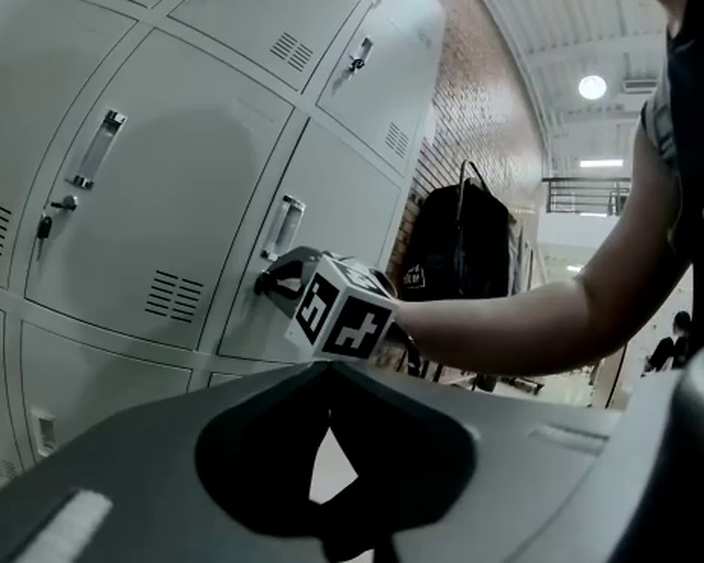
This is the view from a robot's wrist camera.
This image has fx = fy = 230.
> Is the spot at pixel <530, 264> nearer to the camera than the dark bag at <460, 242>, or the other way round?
dark bag at <460, 242>
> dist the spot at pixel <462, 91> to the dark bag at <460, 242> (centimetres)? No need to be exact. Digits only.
159
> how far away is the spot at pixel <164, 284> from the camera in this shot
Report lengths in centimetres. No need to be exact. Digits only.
25
